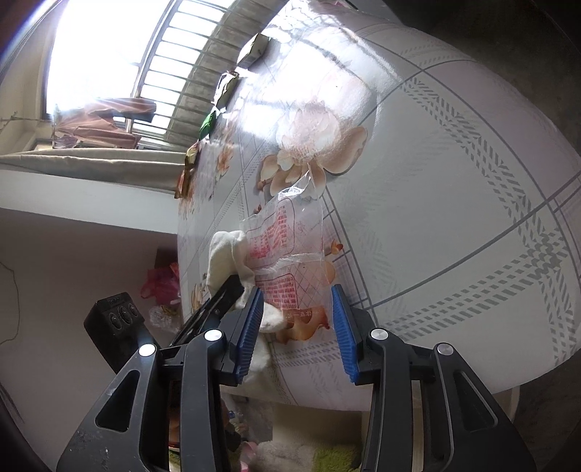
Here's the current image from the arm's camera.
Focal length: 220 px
### Compute the norm of the vector from point [385, 326] to point [275, 269]. Answer in cm. Just the number.
9.9

### Of point [442, 213] and point [378, 166], which one is farther from the camera?
point [378, 166]

### Would you say point [414, 262] sits under 21 cm away from the camera? Answer yes or no.
Yes

### Is point [385, 326] more than 5 cm from where the picture was taken? Answer yes or no.
Yes

### Let me check the distance from point [378, 166] to point [443, 145]. Answer in cm. Just the number.
4.4

### distance camera point [443, 145]
Answer in cm. Just the number.
9.0

